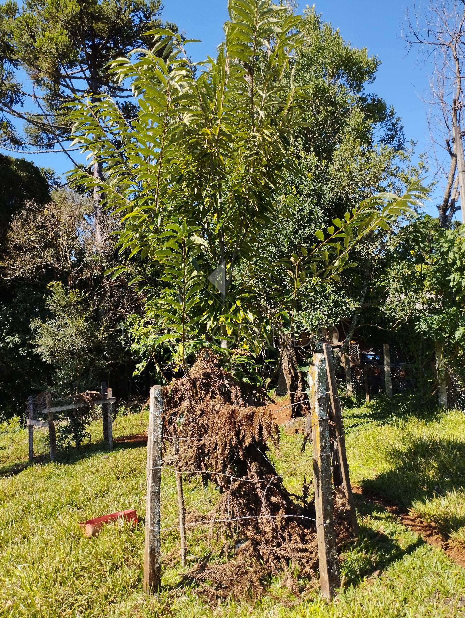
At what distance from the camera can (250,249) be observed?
347cm

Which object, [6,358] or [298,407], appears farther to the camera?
[6,358]

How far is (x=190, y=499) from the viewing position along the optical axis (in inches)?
198

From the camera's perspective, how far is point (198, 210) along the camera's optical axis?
331 centimetres

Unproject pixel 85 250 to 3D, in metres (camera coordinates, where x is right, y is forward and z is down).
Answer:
(-4.65, 13.40, -1.84)

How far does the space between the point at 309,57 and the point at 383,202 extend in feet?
34.1

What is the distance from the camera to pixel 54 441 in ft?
25.4

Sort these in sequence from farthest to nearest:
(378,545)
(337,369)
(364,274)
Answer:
1. (337,369)
2. (364,274)
3. (378,545)

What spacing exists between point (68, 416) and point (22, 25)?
12.2m

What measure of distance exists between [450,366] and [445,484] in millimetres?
3656

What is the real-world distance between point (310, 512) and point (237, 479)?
826 mm

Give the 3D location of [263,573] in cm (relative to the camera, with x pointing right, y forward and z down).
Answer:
(24, 317, 198)

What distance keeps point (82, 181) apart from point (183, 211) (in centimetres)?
76

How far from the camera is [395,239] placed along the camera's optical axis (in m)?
8.64

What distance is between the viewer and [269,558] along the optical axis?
3.11 meters

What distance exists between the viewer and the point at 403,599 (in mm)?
2898

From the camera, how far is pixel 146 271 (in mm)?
3654

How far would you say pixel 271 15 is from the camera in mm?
2766

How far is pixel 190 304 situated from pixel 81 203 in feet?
45.1

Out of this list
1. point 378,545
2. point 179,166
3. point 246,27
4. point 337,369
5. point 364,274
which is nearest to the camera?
point 246,27

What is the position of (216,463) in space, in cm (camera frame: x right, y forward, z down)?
(-11, 302, 110)

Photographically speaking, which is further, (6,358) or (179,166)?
(6,358)

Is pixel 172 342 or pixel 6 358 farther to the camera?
pixel 6 358
